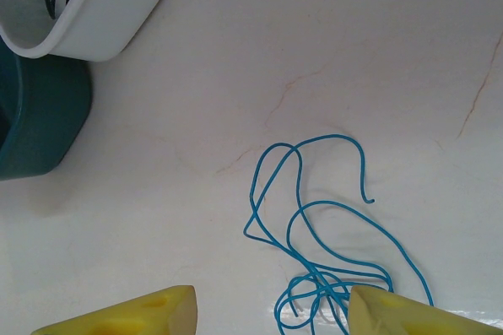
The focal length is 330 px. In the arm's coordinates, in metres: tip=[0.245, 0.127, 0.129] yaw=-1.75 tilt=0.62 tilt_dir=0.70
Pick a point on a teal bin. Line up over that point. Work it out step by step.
Teal bin: at (45, 91)
Where the gripper would land: (368, 226)
Error right in the picture ≈ -0.245 m
Error up in the picture ≈ 0.093 m
Picture right, in the arm's axes = (cos(yaw), sin(yaw)) = (cos(-1.75), sin(-1.75)) = (-0.178, -0.984)
Picture up, in the arm's axes = (-sin(yaw), cos(yaw)) = (0.984, -0.178)
Move = error right × picture right + error up × picture up = -0.245 × (-0.178, -0.984) + 0.093 × (0.984, -0.178) = (0.135, 0.225) m
Target = tip + move = (0.245, 0.127) + (0.135, 0.225) = (0.380, 0.352) m
Length of the move = √(0.135² + 0.225²) = 0.262 m
Already lined up (within 0.02 m)? 0.262 ≥ 0.02, so no
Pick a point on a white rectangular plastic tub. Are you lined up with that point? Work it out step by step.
White rectangular plastic tub: at (104, 14)
Where the gripper would land: (368, 226)
Error right in the picture ≈ -0.171 m
Error up in the picture ≈ 0.139 m
Picture right, in the arm's axes = (cos(yaw), sin(yaw)) = (cos(-1.75), sin(-1.75)) = (-0.178, -0.984)
Picture up, in the arm's axes = (-sin(yaw), cos(yaw)) = (0.984, -0.178)
Move = error right × picture right + error up × picture up = -0.171 × (-0.178, -0.984) + 0.139 × (0.984, -0.178) = (0.167, 0.144) m
Target = tip + move = (0.245, 0.127) + (0.167, 0.144) = (0.412, 0.271) m
Length of the move = √(0.167² + 0.144²) = 0.221 m
Lined up (within 0.02 m)? 0.221 ≥ 0.02, so no
